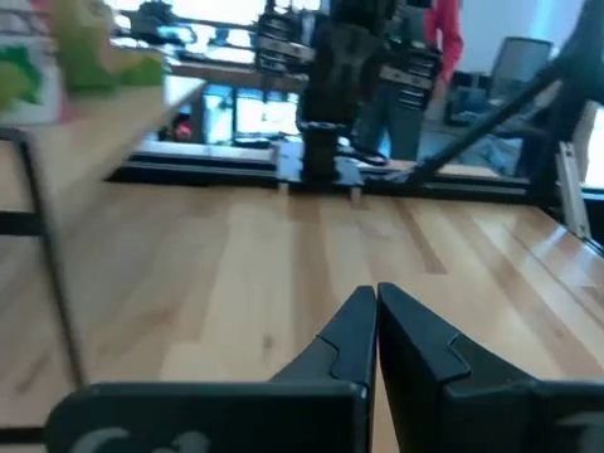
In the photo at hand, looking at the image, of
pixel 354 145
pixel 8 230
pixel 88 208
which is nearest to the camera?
pixel 8 230

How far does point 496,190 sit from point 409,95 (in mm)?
299

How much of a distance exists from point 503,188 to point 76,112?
59.1 centimetres

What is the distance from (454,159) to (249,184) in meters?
0.305

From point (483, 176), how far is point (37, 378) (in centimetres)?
66.2

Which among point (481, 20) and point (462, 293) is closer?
point (462, 293)

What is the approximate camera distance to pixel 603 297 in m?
0.408

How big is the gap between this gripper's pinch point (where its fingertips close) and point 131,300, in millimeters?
303

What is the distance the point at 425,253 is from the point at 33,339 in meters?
0.379

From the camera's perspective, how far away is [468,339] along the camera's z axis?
2.78 inches

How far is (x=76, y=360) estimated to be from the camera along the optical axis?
0.220m

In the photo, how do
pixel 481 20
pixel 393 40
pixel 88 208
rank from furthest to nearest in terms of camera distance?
pixel 481 20 → pixel 88 208 → pixel 393 40

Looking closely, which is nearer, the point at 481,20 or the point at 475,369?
the point at 475,369

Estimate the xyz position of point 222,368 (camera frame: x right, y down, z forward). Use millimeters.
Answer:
(-57, 102, 297)

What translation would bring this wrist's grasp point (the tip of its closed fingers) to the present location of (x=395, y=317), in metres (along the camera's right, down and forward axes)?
(0.000, -0.001, -0.026)

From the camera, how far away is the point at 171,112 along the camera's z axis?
38.5 cm

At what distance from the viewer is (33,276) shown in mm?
378

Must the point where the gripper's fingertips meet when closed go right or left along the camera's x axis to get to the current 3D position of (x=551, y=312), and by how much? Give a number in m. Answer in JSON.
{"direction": "right", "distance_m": 0.227}

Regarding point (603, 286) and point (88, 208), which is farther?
point (88, 208)

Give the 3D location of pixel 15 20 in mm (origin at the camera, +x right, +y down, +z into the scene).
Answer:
(-178, -128, 269)

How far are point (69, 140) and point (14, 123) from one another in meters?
0.051

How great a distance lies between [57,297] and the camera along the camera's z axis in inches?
7.83

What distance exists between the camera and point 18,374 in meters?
0.283

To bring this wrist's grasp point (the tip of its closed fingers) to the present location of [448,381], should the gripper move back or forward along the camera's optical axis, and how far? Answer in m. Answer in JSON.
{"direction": "back", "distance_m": 0.051}

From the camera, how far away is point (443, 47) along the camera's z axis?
39.5 centimetres

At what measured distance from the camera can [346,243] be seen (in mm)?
477

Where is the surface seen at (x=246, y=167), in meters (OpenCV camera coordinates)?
(-0.084, -0.089, 0.631)
